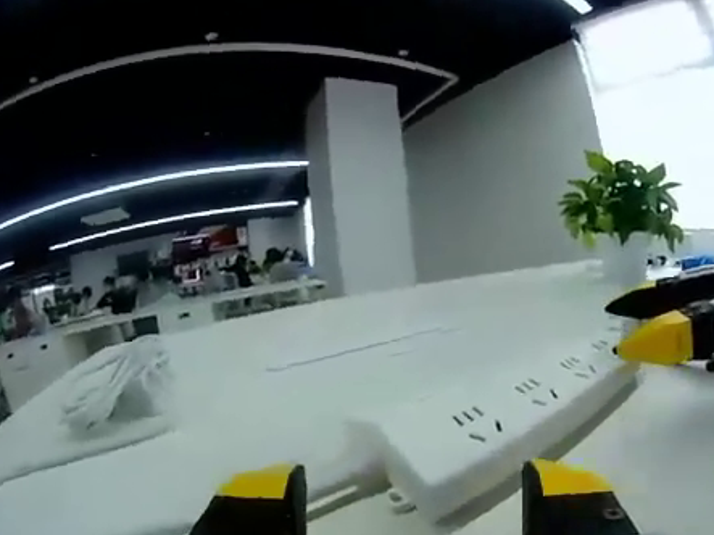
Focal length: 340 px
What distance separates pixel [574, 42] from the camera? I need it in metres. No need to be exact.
I'd estimate 1.84 metres.

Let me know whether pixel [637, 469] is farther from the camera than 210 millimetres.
no

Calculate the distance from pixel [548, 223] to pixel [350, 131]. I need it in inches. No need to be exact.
About 72 inches, straight-line.

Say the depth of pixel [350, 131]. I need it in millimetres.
The depth is 2872 millimetres.

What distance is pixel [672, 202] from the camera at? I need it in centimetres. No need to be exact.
66 centimetres, roughly.

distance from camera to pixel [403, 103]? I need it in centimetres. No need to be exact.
It's roughly 345 centimetres from the lens.

